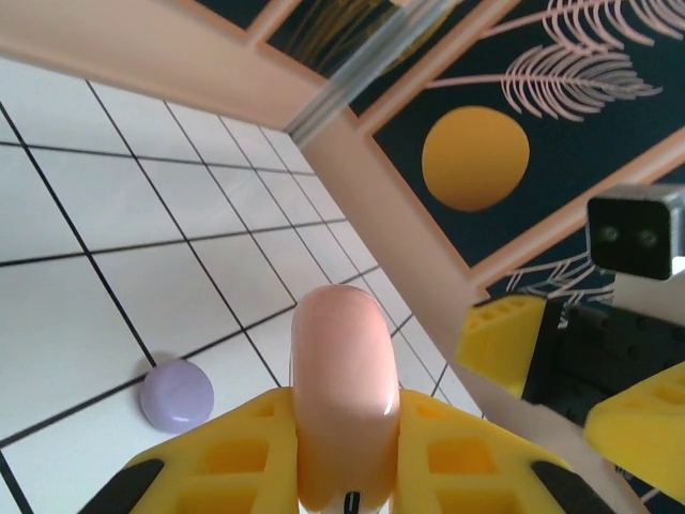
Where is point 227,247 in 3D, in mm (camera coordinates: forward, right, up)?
(439, -117, 12)

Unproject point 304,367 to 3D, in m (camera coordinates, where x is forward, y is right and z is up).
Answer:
(0.079, -0.007, -0.020)

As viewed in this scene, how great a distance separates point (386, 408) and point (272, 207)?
1.670ft

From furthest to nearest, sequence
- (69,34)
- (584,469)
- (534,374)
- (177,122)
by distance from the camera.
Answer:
(584,469) → (177,122) → (69,34) → (534,374)

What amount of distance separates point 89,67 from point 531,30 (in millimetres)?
634

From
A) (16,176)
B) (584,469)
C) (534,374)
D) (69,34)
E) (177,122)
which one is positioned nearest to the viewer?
(534,374)

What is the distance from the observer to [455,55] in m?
0.72

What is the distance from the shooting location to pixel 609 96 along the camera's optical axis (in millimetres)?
638

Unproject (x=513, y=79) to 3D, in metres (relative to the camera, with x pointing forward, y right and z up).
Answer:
(0.689, 0.284, 0.295)

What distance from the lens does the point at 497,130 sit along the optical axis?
710 millimetres

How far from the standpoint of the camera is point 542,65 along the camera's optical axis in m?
0.67

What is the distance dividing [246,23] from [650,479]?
58.6 cm

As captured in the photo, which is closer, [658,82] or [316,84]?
[658,82]

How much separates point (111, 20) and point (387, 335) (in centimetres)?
48.1

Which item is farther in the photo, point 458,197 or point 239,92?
point 458,197

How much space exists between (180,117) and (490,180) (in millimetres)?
501

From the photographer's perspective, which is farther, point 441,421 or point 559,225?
point 559,225

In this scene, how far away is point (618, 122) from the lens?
2.094 feet

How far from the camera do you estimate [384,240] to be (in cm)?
80.7

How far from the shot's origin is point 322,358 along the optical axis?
0.256 feet

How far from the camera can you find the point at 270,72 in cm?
64.8

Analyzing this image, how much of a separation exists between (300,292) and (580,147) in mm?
507

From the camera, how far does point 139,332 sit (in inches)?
11.82
